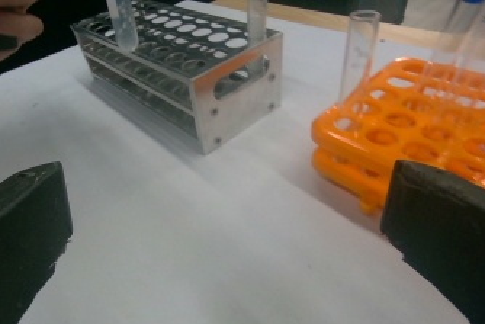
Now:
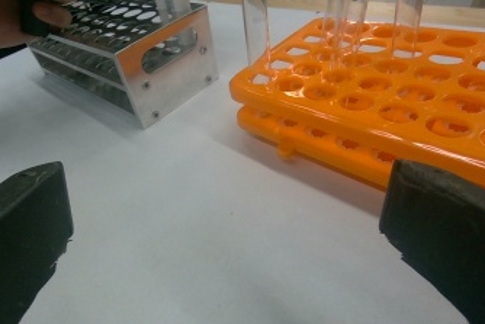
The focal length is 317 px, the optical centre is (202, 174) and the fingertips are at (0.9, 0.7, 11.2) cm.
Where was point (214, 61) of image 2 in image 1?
[279, 88]
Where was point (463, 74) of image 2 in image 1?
out of view
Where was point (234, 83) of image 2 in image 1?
[318, 126]
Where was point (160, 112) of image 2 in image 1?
[222, 138]
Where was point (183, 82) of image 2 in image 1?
[248, 108]
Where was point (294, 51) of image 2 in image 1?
[377, 94]
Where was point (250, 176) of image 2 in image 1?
[326, 225]
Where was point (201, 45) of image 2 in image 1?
[270, 72]
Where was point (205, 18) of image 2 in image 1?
[279, 45]
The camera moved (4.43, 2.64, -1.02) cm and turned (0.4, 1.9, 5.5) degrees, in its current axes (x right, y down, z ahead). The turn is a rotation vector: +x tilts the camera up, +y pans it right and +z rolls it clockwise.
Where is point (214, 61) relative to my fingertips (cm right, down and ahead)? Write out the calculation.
Match in image 1: (279, 88)
Lens distortion: small
Without the rotation = (279, 88) rotated by (-0.4, -1.9, -5.5) degrees = (259, 85)
Disparity in x = 259 - 214 = 45 px
Pixels from centre = 259 - 202 = 57 px
Depth = (focal length × move right - pixels from centre × move ahead) / disparity = (317 × 4.43 - 57 × (-1.02)) / 45 = (1404.31 - (-58.14)) / 45 = 1462.45 / 45 = 32.5 cm
Right of the camera = (x - centre x) × depth / focal length = (214 - 202) × 32.5 / 317 = 1.2 cm
Down from the camera = (y - centre y) × depth / focal length = (61 - 174) × 32.5 / 317 = -11.6 cm
From the fingertips = (right, down, depth) - fingertips = (1.2, -11.6, 32.5) - (0.9, 0.7, 11.2) = (0.3, -12.3, 21.3) cm
Would the fingertips close on that exact spot? no
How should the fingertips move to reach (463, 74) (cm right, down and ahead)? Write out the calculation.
Match in image 1: out of view, so can't triangulate
Depth by eye ≈ 17.6 cm
Right of the camera ≈ 14.7 cm
Down from the camera ≈ -5.6 cm
From the fingertips = (right, down, depth) - fingertips = (14.7, -5.6, 17.6) - (0.9, 0.7, 11.2) = (13.8, -6.3, 6.4) cm
Would the fingertips close on that exact spot? no
